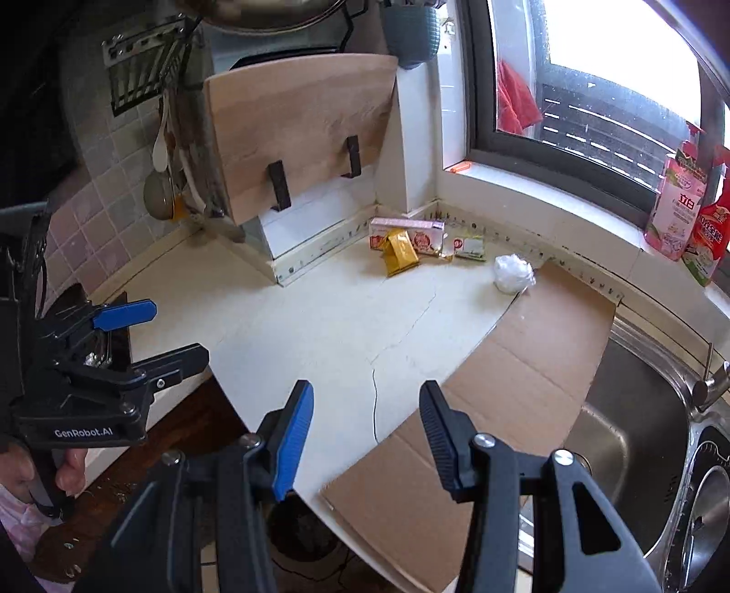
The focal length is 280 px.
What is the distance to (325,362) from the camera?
14.24 inches

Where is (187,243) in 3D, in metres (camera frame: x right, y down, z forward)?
(-0.531, -0.209, 0.702)

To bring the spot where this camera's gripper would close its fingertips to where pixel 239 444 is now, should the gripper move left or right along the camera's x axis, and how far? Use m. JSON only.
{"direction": "left", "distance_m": 0.039}

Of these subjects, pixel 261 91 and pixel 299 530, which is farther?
pixel 299 530

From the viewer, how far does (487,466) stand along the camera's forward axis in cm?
6.4

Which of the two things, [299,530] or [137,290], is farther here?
[299,530]

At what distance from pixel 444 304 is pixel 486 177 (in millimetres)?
296

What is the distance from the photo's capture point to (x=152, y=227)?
0.639 meters

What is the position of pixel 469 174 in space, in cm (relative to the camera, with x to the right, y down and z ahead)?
(21.1, -28.0, 48.9)

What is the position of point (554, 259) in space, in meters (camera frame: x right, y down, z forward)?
(0.356, -0.102, 0.433)

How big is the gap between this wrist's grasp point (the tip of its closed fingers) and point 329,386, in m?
0.218

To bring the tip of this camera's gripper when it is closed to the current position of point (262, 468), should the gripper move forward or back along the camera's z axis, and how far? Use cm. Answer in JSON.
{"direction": "back", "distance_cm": 6.0}

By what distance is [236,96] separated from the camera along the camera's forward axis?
21.3 cm

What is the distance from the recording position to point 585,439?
230 mm

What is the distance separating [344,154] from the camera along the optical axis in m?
0.415

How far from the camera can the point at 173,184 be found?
0.458 m

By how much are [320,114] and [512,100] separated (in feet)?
2.803

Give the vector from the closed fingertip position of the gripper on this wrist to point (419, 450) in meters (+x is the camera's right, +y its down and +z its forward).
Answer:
(0.055, 0.105, 0.132)

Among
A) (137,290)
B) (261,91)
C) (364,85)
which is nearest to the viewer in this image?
(261,91)

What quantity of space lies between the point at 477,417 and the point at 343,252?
38.1 centimetres

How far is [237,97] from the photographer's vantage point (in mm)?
215

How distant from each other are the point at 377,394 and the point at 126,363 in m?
0.485

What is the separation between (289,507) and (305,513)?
0.095 meters

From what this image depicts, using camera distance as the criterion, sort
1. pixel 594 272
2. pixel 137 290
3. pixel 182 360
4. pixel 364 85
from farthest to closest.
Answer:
pixel 137 290, pixel 594 272, pixel 364 85, pixel 182 360

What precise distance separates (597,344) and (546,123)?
1147mm

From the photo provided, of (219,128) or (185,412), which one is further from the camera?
(185,412)

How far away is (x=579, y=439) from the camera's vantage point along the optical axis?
23.2cm
